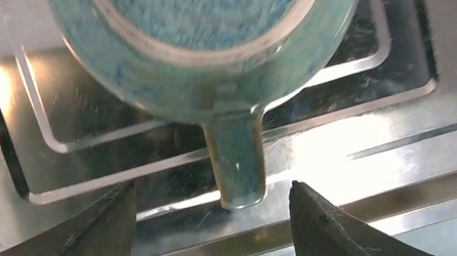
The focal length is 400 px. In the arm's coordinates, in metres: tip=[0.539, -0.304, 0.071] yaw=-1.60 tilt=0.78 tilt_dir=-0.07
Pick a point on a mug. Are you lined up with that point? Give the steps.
Mug: at (204, 6)
Spot straight below the gripper: (209, 169)
Offset right in the image ≈ -0.003 m
Offset up in the image ≈ 0.060 m
Image right, in the arm's axes = (cos(yaw), sin(yaw)) = (cos(-1.60), sin(-1.60)) = (-0.029, -1.000)
Image up, in the arm's axes = (-sin(yaw), cos(yaw)) = (1.000, -0.029)
Move = offset right × image right + offset up × image up = -0.003 × (-0.029, -1.000) + 0.060 × (1.000, -0.029) = (0.060, 0.001) m
Target = tip + move = (0.539, -0.304) + (0.060, 0.001) = (0.599, -0.303) m
Distance to move = √(0.060² + 0.001²) = 0.060 m
Lined up (within 0.02 m)? 0.060 ≥ 0.02, so no
